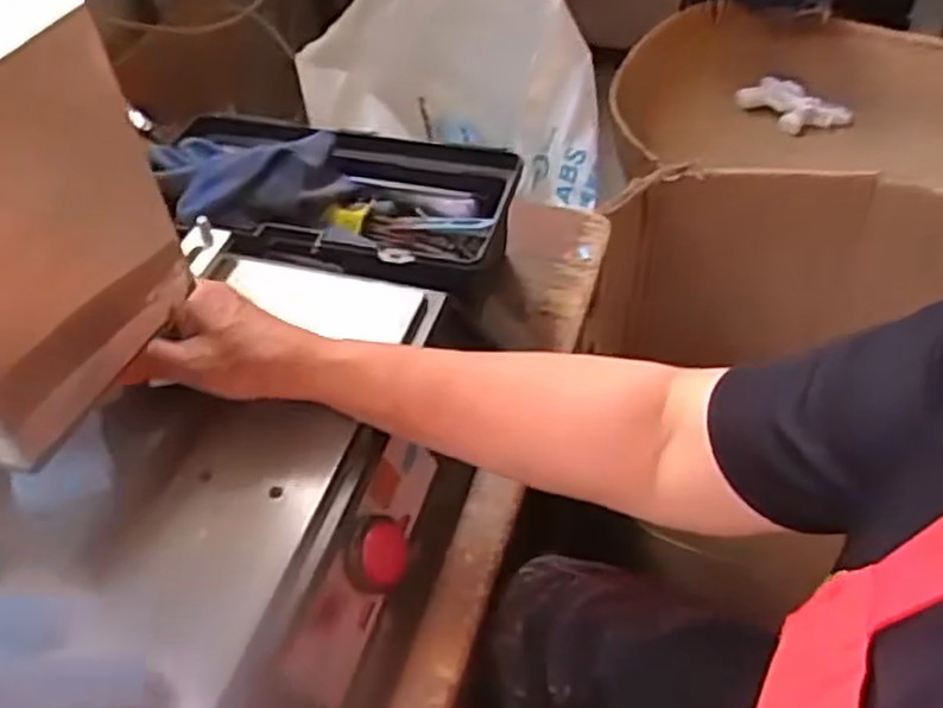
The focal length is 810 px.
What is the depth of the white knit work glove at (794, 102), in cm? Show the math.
Opposite edges: (735, 93), (853, 119)
True size ≈ 24.0 cm
Size in pixels = √((853 − 735)² + (119 − 93)²) = 121 px
Depth = focal length × true size / size in pixels = 810 × 24.0 / 121 = 160.7 cm
